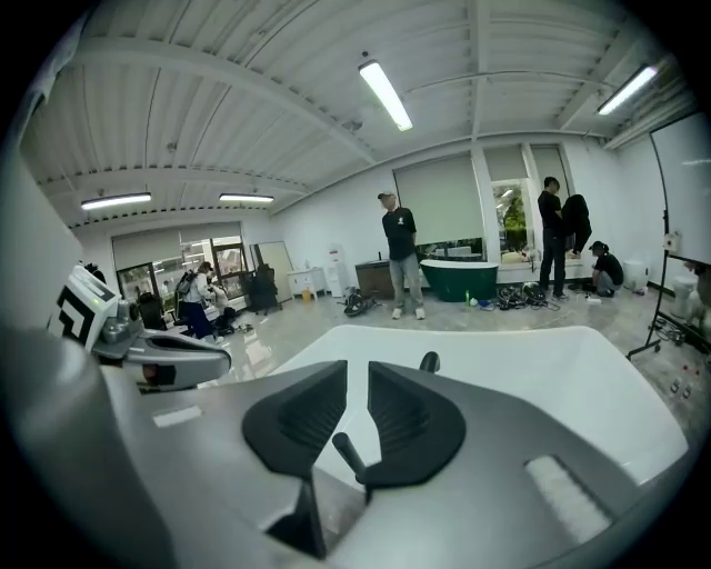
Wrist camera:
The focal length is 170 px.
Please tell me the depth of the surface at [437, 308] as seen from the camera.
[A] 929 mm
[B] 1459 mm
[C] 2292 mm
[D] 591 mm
[C]
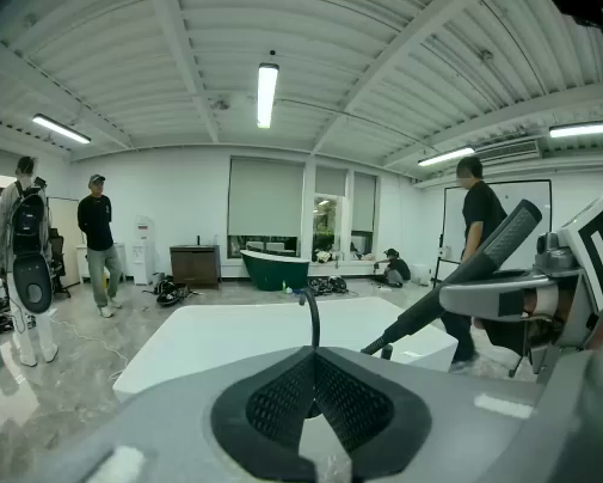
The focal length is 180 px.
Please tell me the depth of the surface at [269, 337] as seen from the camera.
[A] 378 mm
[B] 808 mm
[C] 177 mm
[B]
